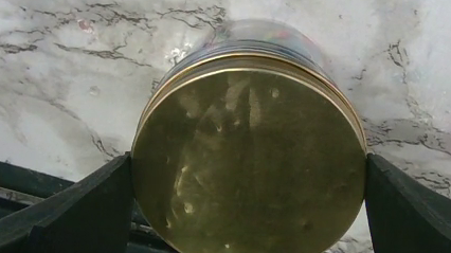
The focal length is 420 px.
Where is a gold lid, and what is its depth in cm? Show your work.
Position in the image: (249, 148)
Endpoints: (132, 164), (364, 164)
Span in pixels = 364 - 132 = 232 px
Physical span ≈ 7.8 cm
Distance from the camera = focal length × physical span / span in pixels = 420 × 7.8 / 232 = 14.1 cm
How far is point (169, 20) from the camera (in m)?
0.200
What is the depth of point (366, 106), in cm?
21.4
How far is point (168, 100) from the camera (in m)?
0.132
